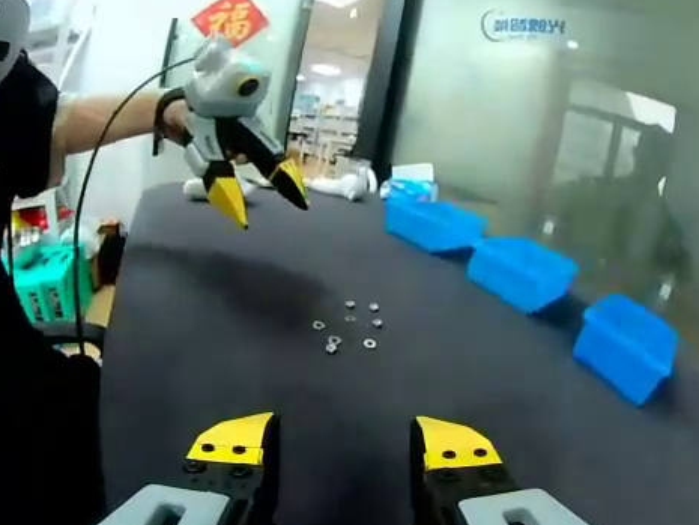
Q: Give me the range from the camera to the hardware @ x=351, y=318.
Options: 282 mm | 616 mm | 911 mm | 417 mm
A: 282 mm
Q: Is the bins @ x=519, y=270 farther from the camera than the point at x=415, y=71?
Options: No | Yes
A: No
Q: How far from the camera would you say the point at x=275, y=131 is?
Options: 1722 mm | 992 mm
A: 1722 mm
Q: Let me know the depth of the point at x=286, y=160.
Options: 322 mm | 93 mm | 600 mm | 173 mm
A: 322 mm
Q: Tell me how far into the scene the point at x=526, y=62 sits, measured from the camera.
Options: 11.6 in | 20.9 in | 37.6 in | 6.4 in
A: 20.9 in
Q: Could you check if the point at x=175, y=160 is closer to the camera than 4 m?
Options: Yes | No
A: Yes
